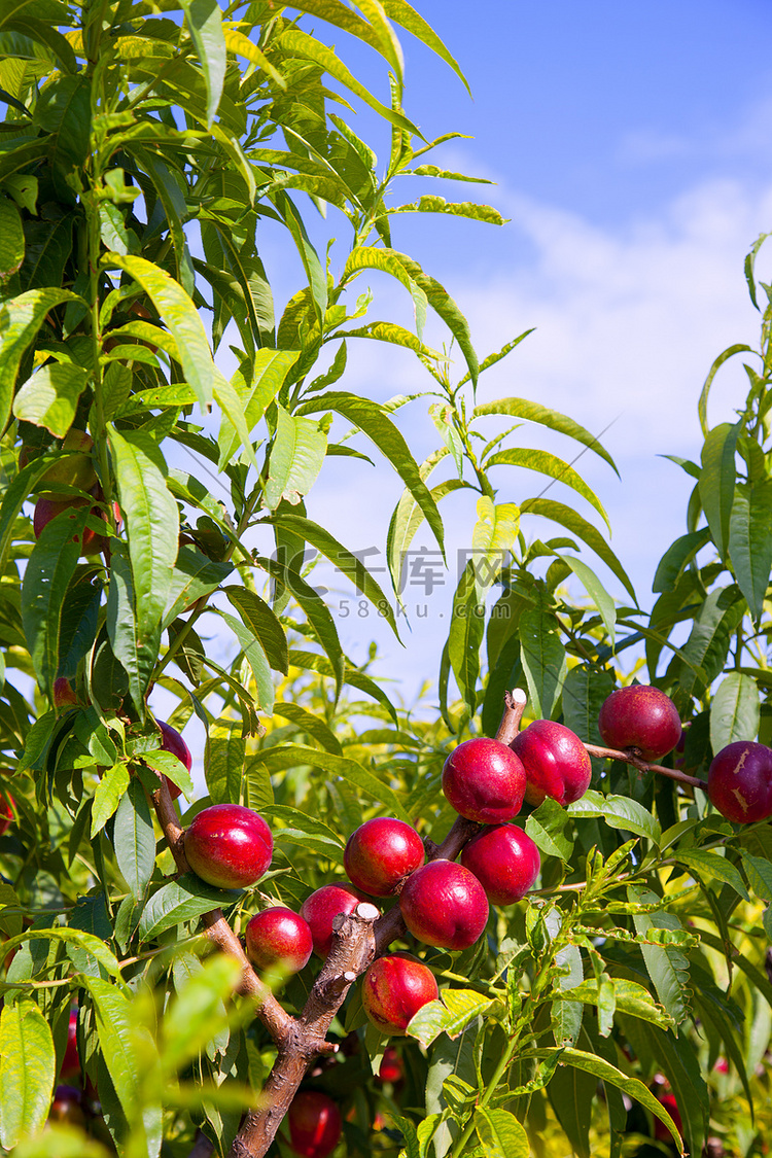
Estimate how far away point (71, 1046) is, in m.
1.278
